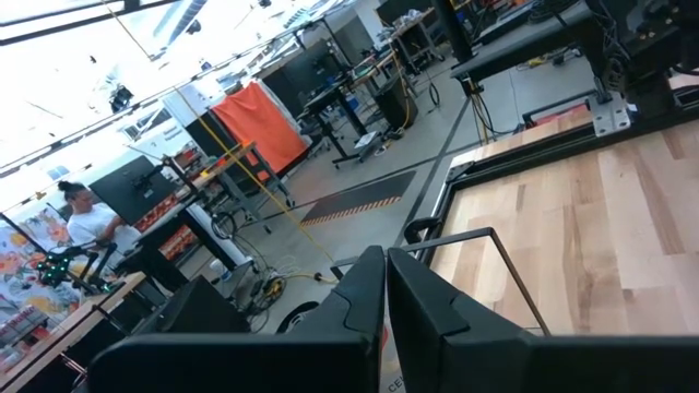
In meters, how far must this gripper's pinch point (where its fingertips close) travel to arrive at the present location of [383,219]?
2.811

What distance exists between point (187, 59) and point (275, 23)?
144.8 cm

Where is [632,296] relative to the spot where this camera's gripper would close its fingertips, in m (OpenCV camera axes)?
(0.292, 0.085, 0.267)

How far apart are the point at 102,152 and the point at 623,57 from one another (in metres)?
5.219

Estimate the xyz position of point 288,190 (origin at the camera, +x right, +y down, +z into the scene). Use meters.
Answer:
(-0.970, -0.142, 5.393)

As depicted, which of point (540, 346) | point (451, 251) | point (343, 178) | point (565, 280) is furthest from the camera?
point (343, 178)

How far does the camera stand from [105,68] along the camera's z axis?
4.429 metres

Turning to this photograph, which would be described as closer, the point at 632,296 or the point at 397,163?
the point at 632,296

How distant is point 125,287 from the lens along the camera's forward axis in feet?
7.670

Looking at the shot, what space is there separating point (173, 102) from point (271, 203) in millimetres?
1888

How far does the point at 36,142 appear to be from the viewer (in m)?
3.929

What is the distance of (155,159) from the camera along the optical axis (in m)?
3.296

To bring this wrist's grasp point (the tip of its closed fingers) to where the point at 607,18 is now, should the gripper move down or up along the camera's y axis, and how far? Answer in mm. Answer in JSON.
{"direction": "up", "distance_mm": 294}

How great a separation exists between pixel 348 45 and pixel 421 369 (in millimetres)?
5935

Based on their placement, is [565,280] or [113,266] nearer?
[565,280]

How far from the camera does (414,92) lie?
5.502 meters

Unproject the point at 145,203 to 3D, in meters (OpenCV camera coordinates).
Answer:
(-1.707, 0.031, 2.900)

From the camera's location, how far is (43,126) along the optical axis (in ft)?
13.035

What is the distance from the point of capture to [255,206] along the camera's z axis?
4.950m

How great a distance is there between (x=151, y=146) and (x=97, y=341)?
9.344ft

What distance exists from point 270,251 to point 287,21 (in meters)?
3.732

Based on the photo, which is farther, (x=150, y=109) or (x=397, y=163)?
(x=150, y=109)

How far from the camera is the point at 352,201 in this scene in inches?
144.08

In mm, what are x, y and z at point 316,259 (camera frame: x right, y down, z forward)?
(-311, 508, 3028)

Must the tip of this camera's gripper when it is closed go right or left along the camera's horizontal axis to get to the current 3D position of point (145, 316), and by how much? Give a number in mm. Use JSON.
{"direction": "left", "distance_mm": 1624}

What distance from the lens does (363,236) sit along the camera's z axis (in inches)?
113.01

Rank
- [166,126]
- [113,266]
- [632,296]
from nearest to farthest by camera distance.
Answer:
[632,296] < [113,266] < [166,126]
